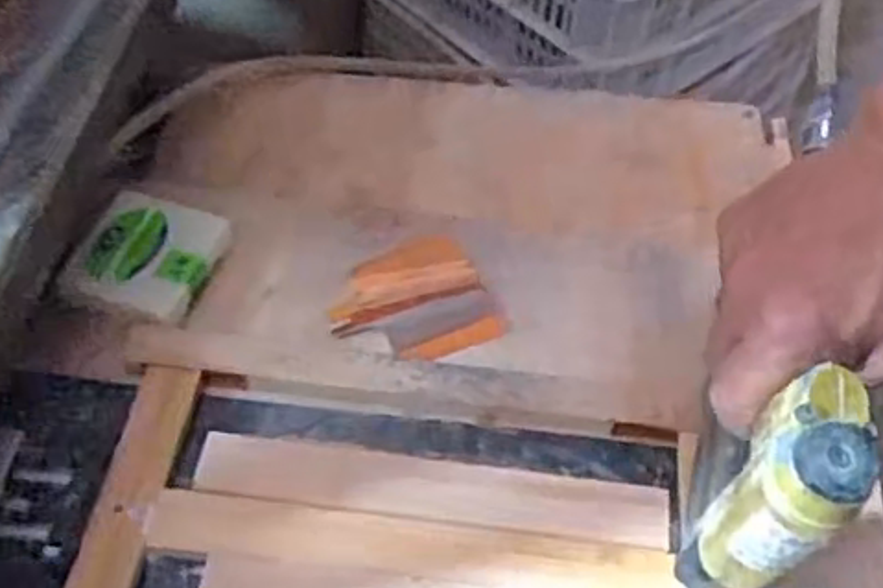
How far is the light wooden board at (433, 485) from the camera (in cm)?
51.4
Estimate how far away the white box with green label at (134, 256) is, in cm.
59.9
